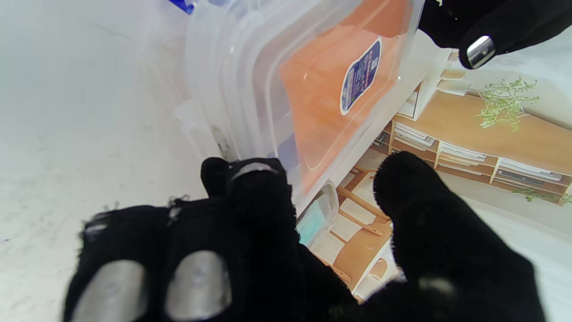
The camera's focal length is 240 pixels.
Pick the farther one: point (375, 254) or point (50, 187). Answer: point (375, 254)
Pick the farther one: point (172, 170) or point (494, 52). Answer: point (172, 170)
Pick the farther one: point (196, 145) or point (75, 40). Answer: point (196, 145)
